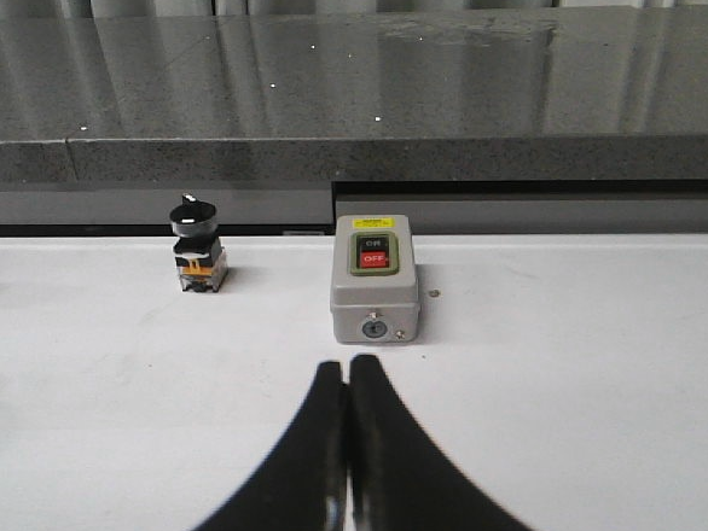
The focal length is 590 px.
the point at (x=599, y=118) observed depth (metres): 0.503
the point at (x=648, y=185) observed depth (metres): 0.515
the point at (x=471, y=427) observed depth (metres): 0.347
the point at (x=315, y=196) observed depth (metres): 0.530
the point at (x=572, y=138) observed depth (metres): 0.471
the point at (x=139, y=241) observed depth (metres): 0.537
